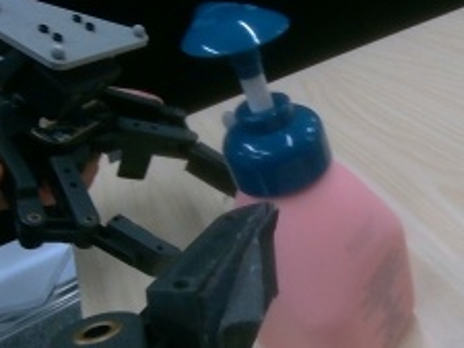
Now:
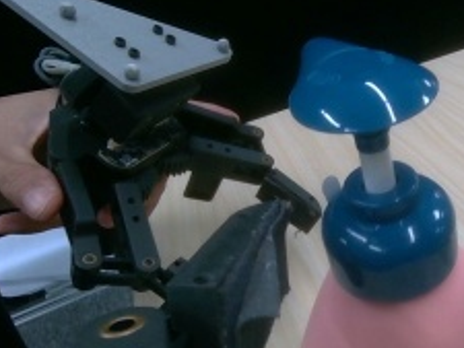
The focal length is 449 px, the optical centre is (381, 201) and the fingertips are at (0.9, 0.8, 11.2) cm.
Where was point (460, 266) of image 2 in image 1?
[334, 172]
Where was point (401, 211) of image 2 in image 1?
[279, 124]
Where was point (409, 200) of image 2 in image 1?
[283, 114]
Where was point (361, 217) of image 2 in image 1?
[249, 131]
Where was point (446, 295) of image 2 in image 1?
[324, 192]
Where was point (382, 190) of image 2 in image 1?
[262, 109]
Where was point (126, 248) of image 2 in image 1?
[67, 209]
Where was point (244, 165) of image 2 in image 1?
[171, 141]
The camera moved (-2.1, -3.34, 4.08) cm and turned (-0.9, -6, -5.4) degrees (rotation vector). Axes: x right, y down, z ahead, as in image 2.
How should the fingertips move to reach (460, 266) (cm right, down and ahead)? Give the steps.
Match in image 1: (334, 172)
Lens distortion: small
With the camera's turn undone = (334, 172) rotated by (0.9, 6, 5.4) degrees = (384, 163)
Parallax in y = 163 - 266 = -103 px
Pixels from centre = 163 - 201 = -38 px
Depth = (focal length * move down - pixels from centre * move ahead) / parallax = (449 * (-3.34) - (-38) * 4.08) / (-103) = (-1499.66 - (-155.04)) / (-103) = -1344.62 / (-103) = 13.1 cm
Right of the camera = (x - centre x) * depth / focal length = (460 - 381) * 13.1 / 449 = 2.3 cm
Down from the camera = (y - centre y) * depth / focal length = (266 - 201) * 13.1 / 449 = 1.9 cm
Offset = (right, down, depth) - fingertips = (2.3, 1.9, 13.1) - (0.9, 0.8, 11.2) = (1.4, 1.1, 1.9) cm
Would closing now pinch that exact spot? maybe
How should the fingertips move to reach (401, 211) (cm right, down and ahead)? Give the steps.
Match in image 1: (279, 124)
Lens distortion: small
With the camera's turn undone = (279, 124) rotated by (0.9, 6, 5.4) degrees = (335, 111)
Parallax in y = 111 - 211 = -100 px
Pixels from centre = 111 - 201 = -90 px
Depth = (focal length * move down - pixels from centre * move ahead) / parallax = (449 * (-3.34) - (-90) * 4.08) / (-100) = (-1499.66 - (-367.2)) / (-100) = -1132.46 / (-100) = 11.3 cm
Right of the camera = (x - centre x) * depth / focal length = (401 - 381) * 11.3 / 449 = 0.5 cm
Down from the camera = (y - centre y) * depth / focal length = (211 - 201) * 11.3 / 449 = 0.3 cm
Offset = (right, down, depth) - fingertips = (0.5, 0.3, 11.3) - (0.9, 0.8, 11.2) = (-0.4, -0.5, 0.1) cm
Would closing now pinch that exact spot? yes
